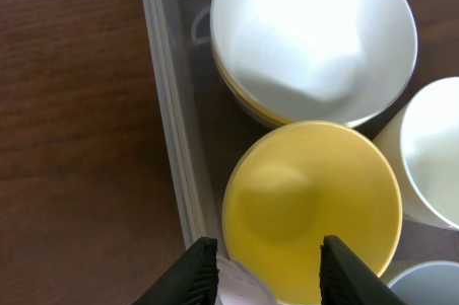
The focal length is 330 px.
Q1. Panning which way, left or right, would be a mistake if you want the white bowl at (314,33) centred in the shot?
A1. Left.

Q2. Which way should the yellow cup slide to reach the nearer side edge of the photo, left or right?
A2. Right.

